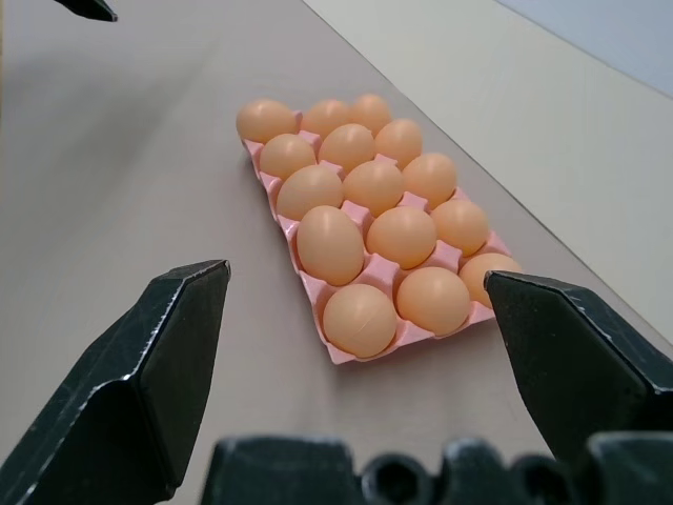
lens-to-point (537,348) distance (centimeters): 8.0
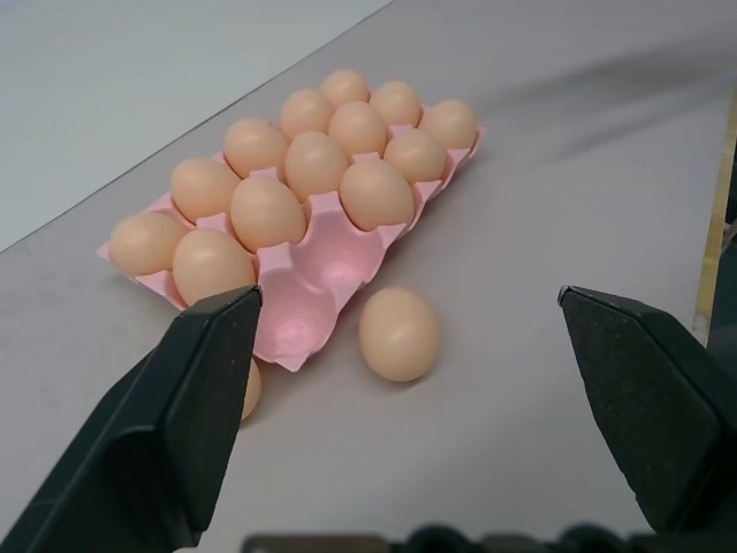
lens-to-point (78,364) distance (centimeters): 23.1
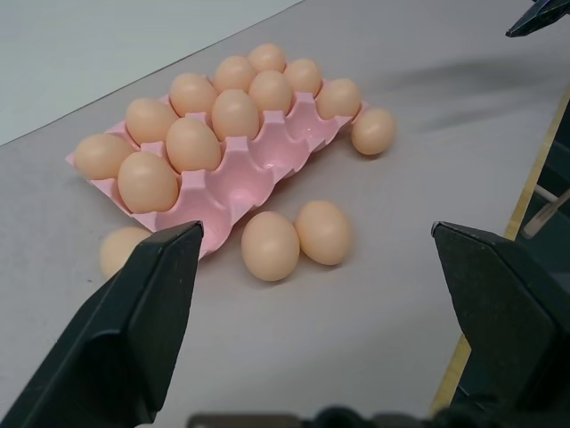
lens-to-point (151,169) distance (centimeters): 23.6
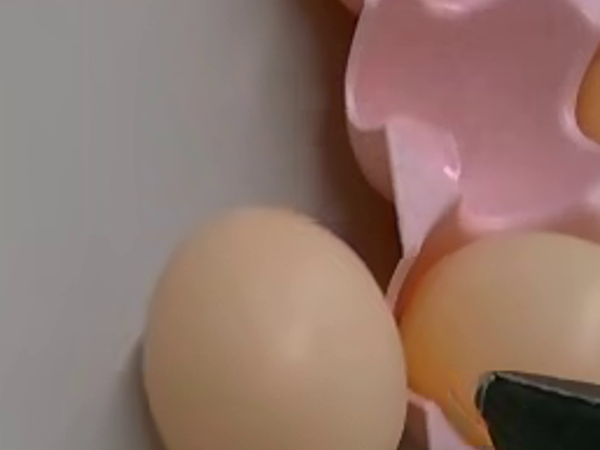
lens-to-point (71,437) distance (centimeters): 13.6
